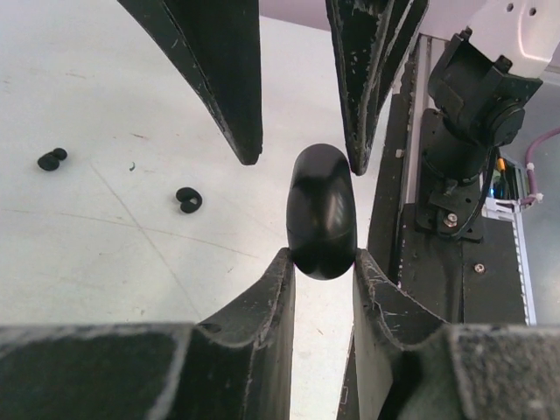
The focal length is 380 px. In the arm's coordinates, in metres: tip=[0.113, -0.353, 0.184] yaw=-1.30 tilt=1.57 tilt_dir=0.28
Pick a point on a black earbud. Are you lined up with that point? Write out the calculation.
Black earbud: pixel (49, 161)
Going straight down, the gripper lands at: (328, 255)
Gap right in the image ≈ -0.259 m
Gap up in the image ≈ 0.188 m
Image right, in the arm's axes = (cos(yaw), sin(yaw)) = (cos(-1.30), sin(-1.30)) = (0.267, -0.964)
Image up, in the arm's axes = (-sin(yaw), cos(yaw)) = (0.964, 0.267)
Move = gap right × image right + gap up × image up = -0.259 × (0.267, -0.964) + 0.188 × (0.964, 0.267) = (0.112, 0.300) m
New position = tip + move = (0.113, -0.353) + (0.112, 0.300) = (0.225, -0.053) m
Distance to move = √(0.112² + 0.300²) = 0.320 m
Lined up (within 0.02 m)? 0.320 ≥ 0.02, so no
